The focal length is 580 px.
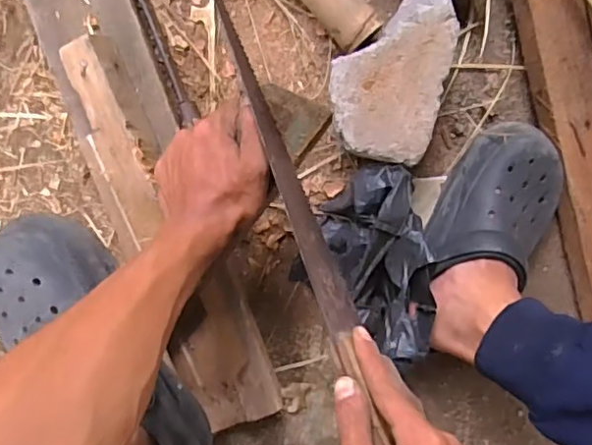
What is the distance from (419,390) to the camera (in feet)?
2.26

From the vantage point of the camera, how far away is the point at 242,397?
620mm

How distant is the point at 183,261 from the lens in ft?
1.28

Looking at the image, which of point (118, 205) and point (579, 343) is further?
point (118, 205)

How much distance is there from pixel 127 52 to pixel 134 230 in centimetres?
17.3

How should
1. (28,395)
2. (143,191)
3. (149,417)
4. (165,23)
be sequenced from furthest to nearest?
(165,23) > (143,191) > (149,417) > (28,395)

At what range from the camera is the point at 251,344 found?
61.6cm

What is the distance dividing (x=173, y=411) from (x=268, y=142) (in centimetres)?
25.2

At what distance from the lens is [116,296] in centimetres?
34.6

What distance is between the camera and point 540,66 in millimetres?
601

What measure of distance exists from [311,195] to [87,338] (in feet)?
1.26

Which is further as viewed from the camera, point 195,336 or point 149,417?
point 195,336

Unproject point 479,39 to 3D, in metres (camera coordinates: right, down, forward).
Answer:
(0.204, -0.203, 0.635)

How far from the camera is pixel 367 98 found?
1.862 ft

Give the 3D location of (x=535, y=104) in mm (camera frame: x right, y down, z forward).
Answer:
(266, -131, 637)

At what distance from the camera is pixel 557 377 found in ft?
1.58

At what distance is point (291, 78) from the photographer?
63.7 cm

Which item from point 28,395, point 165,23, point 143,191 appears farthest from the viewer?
point 165,23

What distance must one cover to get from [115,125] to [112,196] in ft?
0.23

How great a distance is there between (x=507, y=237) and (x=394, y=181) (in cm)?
12.7

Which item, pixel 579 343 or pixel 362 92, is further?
pixel 362 92

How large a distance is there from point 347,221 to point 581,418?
0.975ft

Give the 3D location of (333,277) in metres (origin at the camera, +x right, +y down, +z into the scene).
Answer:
(0.028, 0.040, 0.434)
